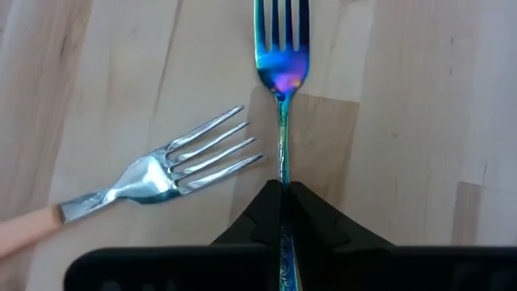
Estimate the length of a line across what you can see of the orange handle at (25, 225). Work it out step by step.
Physical size ≈ 1.3 cm
Opposite edges: (21, 216), (33, 241)
Size in the image = sqrt((33 - 21)^2 + (241 - 216)^2) = 28 px
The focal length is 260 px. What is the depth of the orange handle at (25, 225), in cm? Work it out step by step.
Distance from the camera = focal length * physical size / size in the image = 260 * 1.3 / 28 = 12.1 cm
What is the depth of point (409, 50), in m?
0.111
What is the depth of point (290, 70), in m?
0.110
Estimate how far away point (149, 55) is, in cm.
12.3
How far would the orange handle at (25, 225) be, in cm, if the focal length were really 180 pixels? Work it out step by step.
Distance from the camera = focal length * physical size / size in the image = 180 * 1.3 / 28 = 8.4 cm
